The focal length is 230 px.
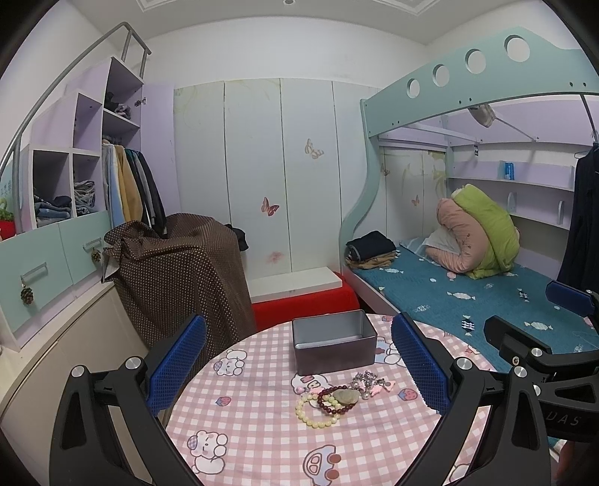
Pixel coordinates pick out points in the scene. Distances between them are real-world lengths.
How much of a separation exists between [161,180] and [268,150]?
30.73 inches

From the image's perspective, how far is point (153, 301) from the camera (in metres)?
0.825

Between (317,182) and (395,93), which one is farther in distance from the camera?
(317,182)

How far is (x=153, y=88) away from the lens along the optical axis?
1.088 metres

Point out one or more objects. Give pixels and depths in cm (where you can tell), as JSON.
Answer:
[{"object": "open grey metal box", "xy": [333, 341]}, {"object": "dark red bead bracelet", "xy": [331, 405]}, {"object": "pale yellow bead bracelet", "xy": [312, 413]}, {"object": "teal sheet", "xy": [468, 299], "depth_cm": 98.7}, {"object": "pink checked cloth", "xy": [262, 429], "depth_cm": 26.4}, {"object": "white board", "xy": [298, 282], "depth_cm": 156.3}]

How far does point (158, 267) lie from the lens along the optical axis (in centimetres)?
79.6

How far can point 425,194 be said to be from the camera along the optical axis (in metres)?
1.832

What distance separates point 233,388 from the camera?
349 millimetres

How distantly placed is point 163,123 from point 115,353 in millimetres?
1423

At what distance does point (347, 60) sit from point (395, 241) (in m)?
1.640

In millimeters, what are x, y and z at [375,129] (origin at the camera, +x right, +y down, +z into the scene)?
(539, -882, 1460)

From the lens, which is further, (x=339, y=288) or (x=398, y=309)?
(x=339, y=288)

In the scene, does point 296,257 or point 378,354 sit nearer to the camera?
point 378,354

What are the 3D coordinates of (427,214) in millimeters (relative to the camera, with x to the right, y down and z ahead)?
(1160, -334, 1885)

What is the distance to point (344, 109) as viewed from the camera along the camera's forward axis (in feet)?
5.009

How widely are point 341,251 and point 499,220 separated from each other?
4.029ft

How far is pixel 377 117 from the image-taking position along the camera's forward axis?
1.384 metres

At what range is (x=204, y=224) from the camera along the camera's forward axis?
1.089m
